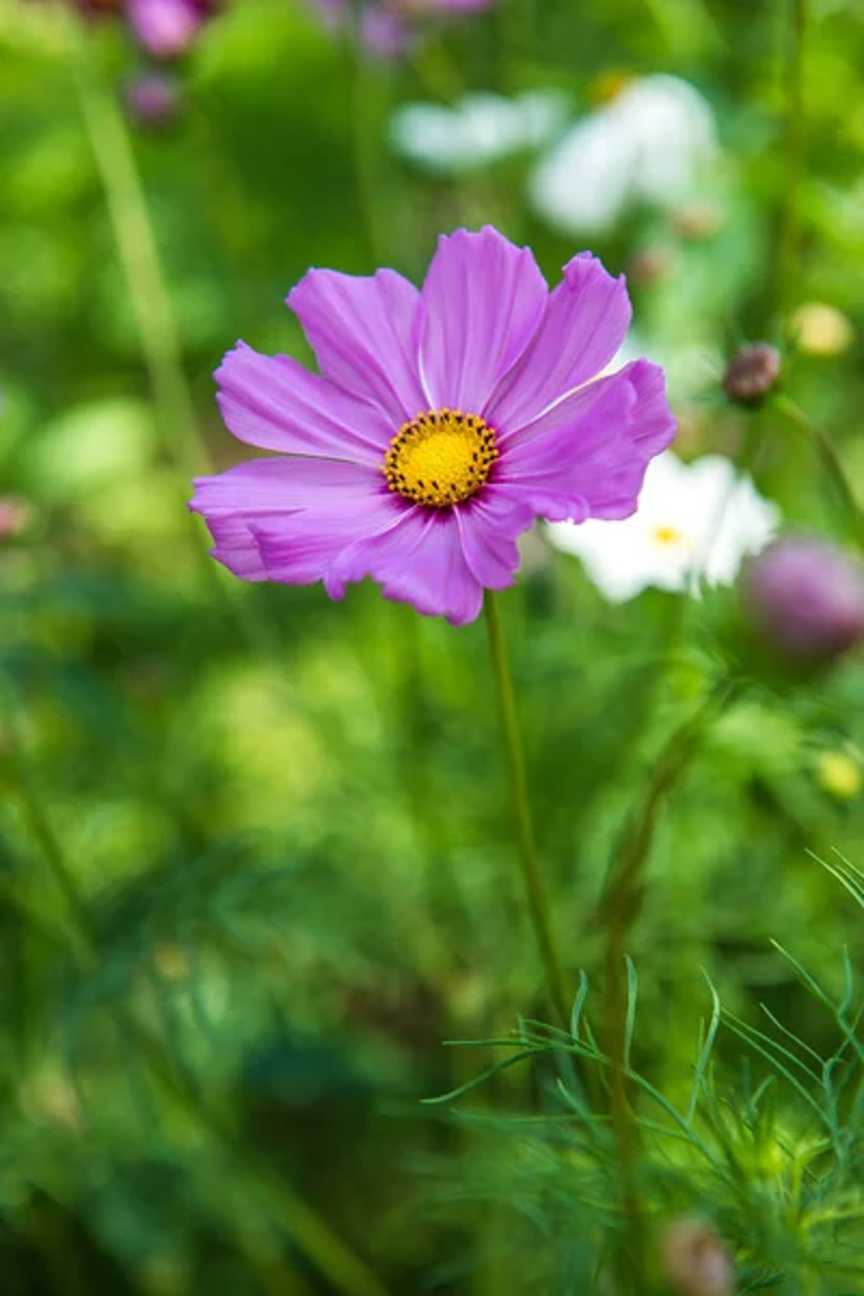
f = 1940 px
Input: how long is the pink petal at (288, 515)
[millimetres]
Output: 29
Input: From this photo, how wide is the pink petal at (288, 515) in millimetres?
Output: 20
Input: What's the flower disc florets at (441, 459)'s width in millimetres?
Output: 19
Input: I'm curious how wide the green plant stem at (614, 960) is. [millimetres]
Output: 3
